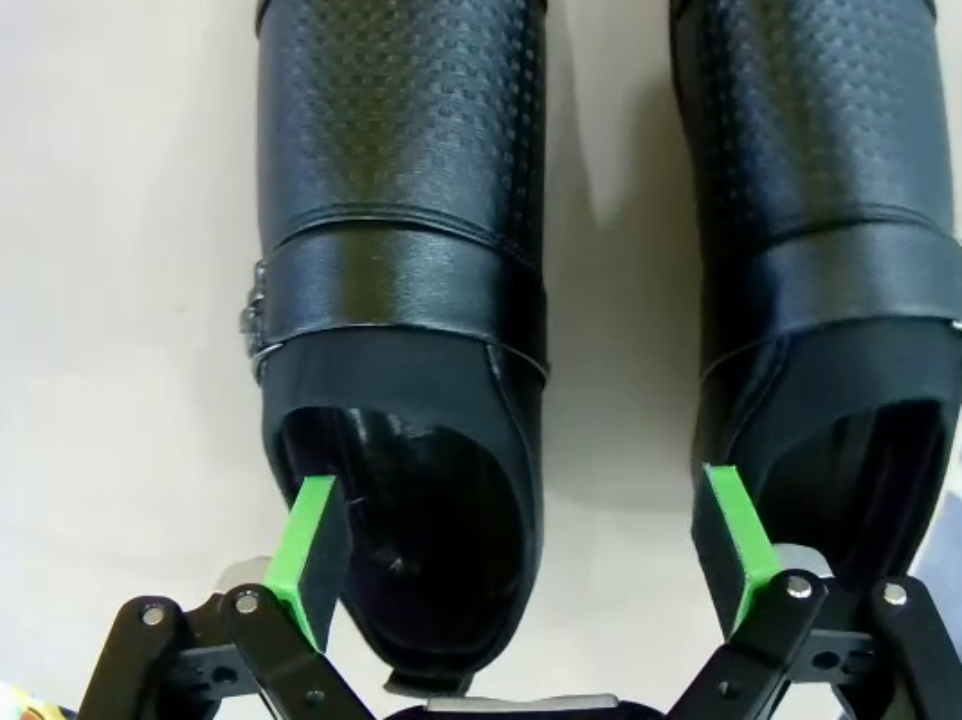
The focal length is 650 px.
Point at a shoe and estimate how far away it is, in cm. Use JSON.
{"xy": [397, 346], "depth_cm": 13.3}
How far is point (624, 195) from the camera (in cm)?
20.5
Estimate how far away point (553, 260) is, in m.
0.21
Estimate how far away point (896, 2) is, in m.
0.14
